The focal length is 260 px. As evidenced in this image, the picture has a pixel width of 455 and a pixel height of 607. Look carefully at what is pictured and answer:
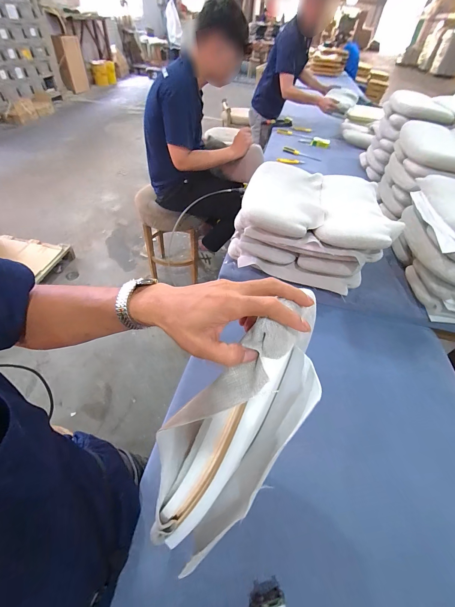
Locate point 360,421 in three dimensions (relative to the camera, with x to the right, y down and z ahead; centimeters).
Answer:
(32.8, 29.1, 65.2)

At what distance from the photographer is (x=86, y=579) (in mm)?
331

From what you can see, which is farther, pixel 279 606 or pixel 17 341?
pixel 279 606

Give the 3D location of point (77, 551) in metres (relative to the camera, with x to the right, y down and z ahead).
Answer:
(-0.177, 0.291, 0.310)

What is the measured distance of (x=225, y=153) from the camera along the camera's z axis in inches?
50.59

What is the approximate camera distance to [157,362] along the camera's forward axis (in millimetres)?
1487

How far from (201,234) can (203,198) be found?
38.8 cm

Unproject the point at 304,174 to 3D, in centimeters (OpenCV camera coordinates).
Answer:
(28.2, -47.0, 96.2)

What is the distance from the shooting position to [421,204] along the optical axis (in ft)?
2.885

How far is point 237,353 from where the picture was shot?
9.98 inches

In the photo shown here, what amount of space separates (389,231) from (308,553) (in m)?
0.771

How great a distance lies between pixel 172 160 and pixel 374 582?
154.1cm

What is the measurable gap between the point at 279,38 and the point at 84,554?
2779 mm

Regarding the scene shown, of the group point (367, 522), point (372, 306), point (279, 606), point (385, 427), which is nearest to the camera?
point (279, 606)

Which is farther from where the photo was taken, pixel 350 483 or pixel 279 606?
pixel 350 483

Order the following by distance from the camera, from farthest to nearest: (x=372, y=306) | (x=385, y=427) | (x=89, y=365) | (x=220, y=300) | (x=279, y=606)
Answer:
(x=89, y=365), (x=372, y=306), (x=385, y=427), (x=279, y=606), (x=220, y=300)

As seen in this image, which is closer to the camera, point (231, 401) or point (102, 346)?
point (231, 401)

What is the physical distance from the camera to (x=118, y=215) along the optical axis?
2.574m

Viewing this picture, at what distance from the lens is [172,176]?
1.389 m

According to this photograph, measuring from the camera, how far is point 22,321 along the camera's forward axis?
1.043 ft

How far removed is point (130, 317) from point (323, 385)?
23.11 inches

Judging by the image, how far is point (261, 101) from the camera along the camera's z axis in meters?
2.177

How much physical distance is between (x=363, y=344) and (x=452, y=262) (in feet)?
1.080
